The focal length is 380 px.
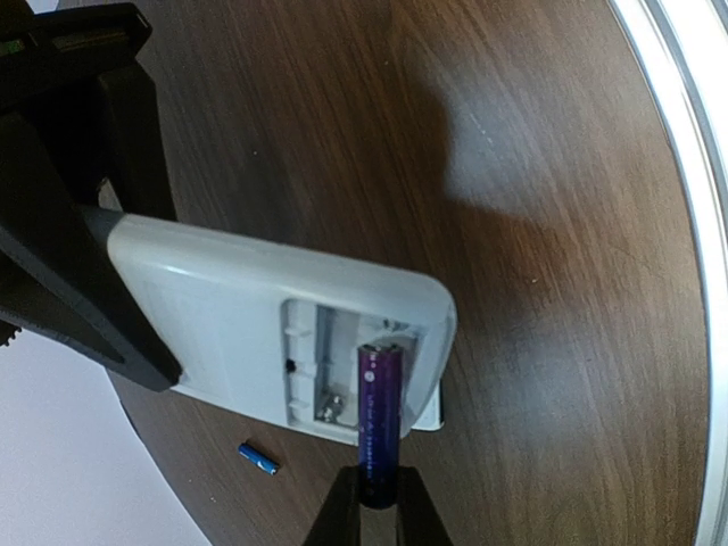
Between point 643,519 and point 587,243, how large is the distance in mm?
168

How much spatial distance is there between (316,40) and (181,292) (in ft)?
0.511

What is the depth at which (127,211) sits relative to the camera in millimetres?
84

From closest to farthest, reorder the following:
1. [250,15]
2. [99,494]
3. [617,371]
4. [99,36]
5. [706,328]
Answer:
[99,36] → [706,328] → [617,371] → [250,15] → [99,494]

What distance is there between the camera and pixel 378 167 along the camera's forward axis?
174 millimetres

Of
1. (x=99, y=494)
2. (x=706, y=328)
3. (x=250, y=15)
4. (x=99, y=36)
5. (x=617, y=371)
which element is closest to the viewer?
(x=99, y=36)

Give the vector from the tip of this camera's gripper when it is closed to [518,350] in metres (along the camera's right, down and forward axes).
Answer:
(0.066, -0.022, 0.075)

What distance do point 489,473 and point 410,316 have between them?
6.85 inches

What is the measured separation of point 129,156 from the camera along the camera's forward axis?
0.259ft

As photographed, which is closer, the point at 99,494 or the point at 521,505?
the point at 521,505

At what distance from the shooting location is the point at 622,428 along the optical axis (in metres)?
0.151

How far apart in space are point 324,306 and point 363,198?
119mm

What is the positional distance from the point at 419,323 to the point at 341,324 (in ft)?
0.058

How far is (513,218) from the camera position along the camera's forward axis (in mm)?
151

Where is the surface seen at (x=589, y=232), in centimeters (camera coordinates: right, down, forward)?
(8.7, -2.1, 13.6)

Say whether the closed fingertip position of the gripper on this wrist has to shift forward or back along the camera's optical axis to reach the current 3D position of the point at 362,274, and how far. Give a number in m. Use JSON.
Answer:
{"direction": "back", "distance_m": 0.021}

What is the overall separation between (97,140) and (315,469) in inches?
10.75

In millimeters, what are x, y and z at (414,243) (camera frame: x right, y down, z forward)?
(19, -19, 177)

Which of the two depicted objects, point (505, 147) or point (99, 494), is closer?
point (505, 147)

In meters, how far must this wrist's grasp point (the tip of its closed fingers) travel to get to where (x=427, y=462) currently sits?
0.140

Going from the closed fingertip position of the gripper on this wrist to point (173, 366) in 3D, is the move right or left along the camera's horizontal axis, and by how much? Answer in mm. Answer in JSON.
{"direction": "left", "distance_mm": 55}

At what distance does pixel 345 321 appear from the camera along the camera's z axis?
8.0 cm

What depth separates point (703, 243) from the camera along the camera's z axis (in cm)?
11.3

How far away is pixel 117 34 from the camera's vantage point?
0.245 ft

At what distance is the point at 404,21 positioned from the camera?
0.144 metres

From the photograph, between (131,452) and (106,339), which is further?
(131,452)

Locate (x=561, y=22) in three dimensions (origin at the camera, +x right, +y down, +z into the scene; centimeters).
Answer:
(7.4, -10.3, 11.4)
